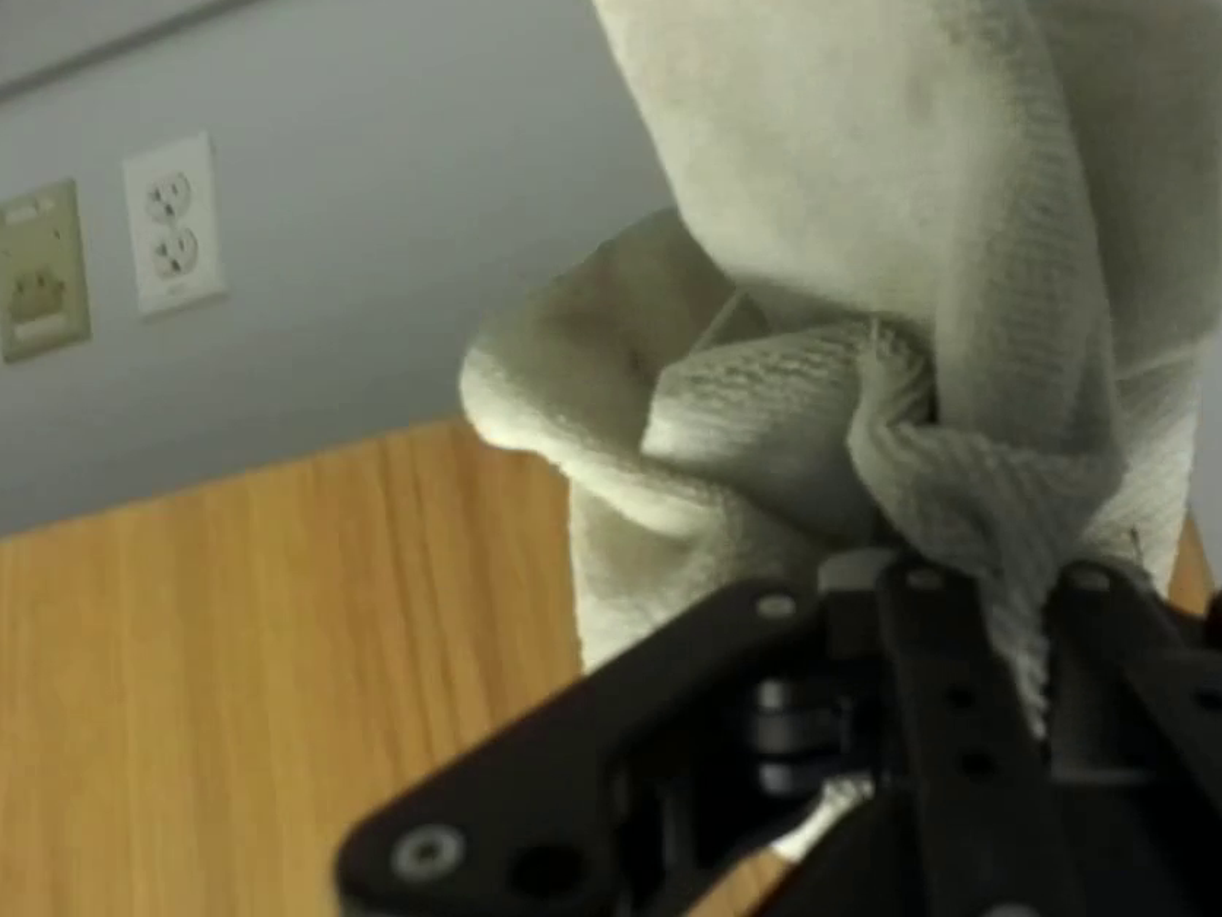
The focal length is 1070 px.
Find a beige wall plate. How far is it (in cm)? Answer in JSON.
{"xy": [40, 270], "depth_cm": 74.2}
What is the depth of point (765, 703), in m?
0.12
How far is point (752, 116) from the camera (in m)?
0.15
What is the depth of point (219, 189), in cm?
71.4
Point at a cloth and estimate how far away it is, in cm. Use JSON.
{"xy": [854, 129], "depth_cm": 14.9}
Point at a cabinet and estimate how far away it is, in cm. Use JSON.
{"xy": [167, 684], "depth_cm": 23.1}
